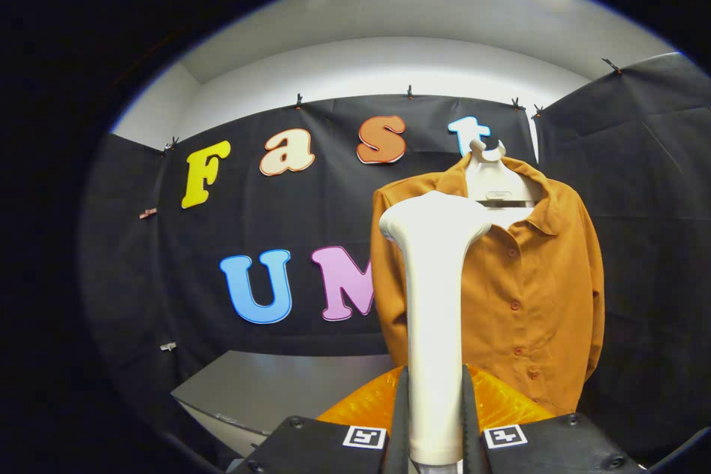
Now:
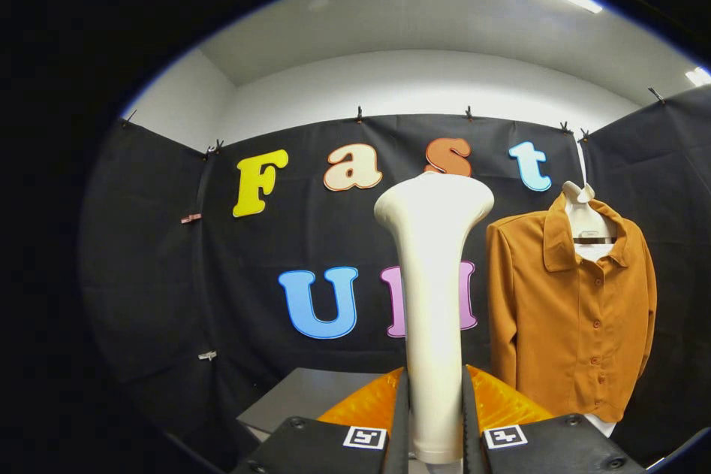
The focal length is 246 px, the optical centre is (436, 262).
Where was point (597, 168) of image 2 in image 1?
[549, 143]
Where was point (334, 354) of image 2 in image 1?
[276, 339]
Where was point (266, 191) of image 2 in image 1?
[210, 181]
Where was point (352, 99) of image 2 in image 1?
[295, 88]
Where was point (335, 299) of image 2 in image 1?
[271, 282]
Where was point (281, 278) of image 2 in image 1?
[222, 264]
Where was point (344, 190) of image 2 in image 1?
[277, 174]
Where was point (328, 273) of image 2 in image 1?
[263, 257]
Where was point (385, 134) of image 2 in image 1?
[321, 118]
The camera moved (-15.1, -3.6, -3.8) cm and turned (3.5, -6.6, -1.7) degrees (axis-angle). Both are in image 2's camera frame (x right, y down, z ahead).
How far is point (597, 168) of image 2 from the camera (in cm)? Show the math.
In image 1: (549, 143)
Lens distortion: too large to triangulate
Estimated depth ≈ 101.2 cm
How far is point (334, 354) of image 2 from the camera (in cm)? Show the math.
In image 1: (276, 339)
Lens distortion: too large to triangulate
Estimated depth ≈ 85.9 cm
